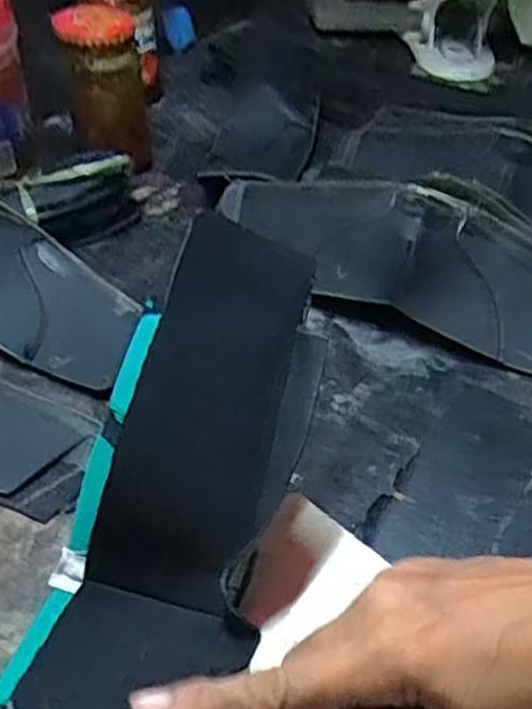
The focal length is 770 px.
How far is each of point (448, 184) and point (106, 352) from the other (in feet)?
0.88

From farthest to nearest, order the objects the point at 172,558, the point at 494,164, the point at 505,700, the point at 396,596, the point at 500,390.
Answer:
the point at 494,164 > the point at 500,390 > the point at 172,558 > the point at 396,596 > the point at 505,700

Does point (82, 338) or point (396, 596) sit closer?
point (396, 596)

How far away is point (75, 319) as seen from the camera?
0.54 m

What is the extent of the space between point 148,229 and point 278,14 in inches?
16.47

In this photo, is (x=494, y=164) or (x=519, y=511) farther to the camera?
(x=494, y=164)

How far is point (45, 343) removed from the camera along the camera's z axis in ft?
1.73

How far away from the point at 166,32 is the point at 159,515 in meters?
0.66

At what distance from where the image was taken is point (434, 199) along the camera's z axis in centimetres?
53.8

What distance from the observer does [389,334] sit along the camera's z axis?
0.54 meters

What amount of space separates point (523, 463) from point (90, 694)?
282 mm

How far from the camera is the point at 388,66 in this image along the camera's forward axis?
0.90 meters

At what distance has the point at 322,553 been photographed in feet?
1.23

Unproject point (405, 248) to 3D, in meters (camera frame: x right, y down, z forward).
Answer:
(0.093, -0.065, 0.524)

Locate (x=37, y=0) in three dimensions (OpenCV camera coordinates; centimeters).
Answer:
(-20.3, -31.0, 82.4)

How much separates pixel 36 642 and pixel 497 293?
0.36 meters

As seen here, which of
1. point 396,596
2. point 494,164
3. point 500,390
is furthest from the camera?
point 494,164

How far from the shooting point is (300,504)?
0.40 m

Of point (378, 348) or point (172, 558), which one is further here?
point (378, 348)

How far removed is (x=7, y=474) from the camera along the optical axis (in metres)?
0.44

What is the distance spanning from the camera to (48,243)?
1.869 ft

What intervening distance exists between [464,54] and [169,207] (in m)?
0.43

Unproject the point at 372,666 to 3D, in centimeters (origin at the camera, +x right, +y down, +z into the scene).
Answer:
(3.3, 9.6, 22.0)
